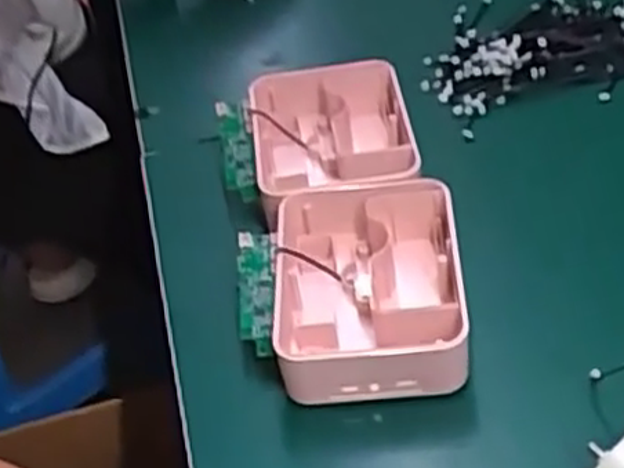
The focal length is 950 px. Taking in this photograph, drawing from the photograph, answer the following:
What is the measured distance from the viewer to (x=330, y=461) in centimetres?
49.3

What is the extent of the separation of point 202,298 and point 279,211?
0.067m

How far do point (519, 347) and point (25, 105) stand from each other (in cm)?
62.2

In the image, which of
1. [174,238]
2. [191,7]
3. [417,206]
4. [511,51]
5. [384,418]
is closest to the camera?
[384,418]

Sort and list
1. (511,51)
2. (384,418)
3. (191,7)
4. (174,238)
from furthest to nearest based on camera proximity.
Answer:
(191,7) > (511,51) > (174,238) > (384,418)

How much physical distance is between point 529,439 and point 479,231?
165 millimetres

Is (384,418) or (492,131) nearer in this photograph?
(384,418)

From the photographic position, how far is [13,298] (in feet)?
4.602

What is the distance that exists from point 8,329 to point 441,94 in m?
0.961

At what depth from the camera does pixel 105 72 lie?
1.048 metres

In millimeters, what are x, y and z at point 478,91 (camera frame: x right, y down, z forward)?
(119, -101, 671)

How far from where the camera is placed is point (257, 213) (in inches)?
23.91

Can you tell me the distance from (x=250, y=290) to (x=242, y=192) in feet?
0.355

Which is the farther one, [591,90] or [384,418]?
[591,90]

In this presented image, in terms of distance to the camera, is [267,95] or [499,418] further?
[267,95]

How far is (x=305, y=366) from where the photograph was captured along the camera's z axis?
47.1 centimetres

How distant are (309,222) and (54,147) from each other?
0.503 meters

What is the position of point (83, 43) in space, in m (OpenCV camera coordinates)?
(-0.251, -0.210, 1.070)

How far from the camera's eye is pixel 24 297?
1.400m

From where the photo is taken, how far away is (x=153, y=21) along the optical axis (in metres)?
0.814

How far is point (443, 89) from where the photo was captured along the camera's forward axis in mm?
682

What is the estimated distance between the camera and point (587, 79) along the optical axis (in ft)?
2.199

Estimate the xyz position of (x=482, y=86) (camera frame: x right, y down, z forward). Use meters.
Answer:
(0.122, -0.106, 0.676)
